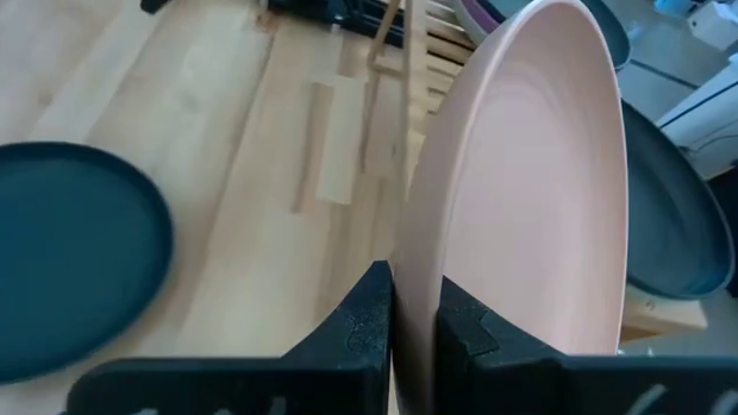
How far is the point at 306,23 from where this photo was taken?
56.9 centimetres

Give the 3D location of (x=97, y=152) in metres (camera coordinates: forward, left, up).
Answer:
(0.345, 0.245, 0.049)

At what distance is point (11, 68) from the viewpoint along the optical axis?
1.272 feet

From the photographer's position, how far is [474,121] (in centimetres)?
8.5

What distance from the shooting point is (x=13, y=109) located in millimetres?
368

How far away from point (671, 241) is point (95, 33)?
61.3 cm

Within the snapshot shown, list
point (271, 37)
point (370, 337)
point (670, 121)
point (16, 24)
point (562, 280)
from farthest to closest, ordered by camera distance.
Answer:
point (670, 121), point (271, 37), point (16, 24), point (562, 280), point (370, 337)

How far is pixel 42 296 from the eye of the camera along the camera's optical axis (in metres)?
0.30

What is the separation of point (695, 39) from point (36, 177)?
4615 millimetres

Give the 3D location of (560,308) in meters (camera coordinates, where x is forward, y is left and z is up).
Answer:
(0.180, -0.089, -0.047)

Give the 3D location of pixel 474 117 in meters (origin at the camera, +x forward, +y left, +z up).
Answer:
(0.085, -0.023, 0.020)

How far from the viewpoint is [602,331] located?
0.611ft

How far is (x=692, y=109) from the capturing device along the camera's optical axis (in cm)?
227.2

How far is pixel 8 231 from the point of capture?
0.31m

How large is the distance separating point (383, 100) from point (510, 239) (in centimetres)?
42.4

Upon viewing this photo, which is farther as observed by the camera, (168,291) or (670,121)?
(670,121)

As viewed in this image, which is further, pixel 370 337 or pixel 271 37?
pixel 271 37

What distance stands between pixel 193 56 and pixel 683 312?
557 millimetres

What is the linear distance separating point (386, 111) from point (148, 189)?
1.032ft

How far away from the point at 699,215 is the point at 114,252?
49.1 centimetres

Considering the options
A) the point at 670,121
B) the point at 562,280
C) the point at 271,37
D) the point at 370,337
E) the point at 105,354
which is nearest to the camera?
the point at 370,337

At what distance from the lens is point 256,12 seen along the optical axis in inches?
21.49

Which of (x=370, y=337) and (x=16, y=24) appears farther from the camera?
(x=16, y=24)
